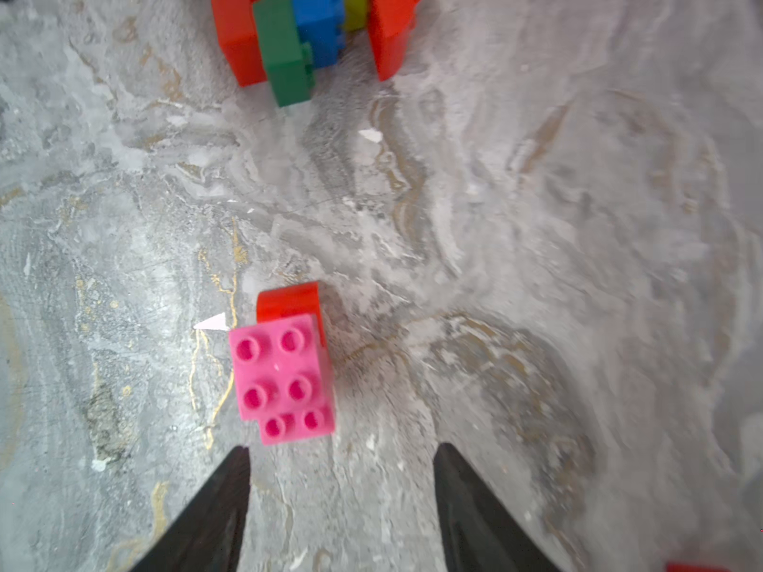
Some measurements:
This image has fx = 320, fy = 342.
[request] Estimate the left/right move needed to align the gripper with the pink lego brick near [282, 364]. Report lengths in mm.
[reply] Estimate: 24 millimetres left.
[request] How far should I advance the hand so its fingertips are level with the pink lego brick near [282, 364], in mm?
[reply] Roughly 30 millimetres ahead of the tips.
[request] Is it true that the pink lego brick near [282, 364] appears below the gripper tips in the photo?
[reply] No.
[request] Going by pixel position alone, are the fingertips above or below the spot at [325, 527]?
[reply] In the image, the fingertips are above the spot at [325, 527].
